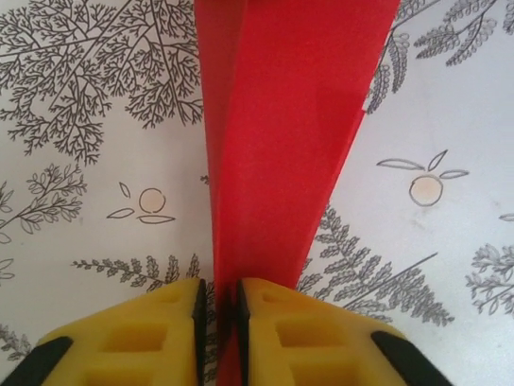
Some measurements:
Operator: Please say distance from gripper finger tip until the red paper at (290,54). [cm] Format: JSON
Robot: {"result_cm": 6.4}
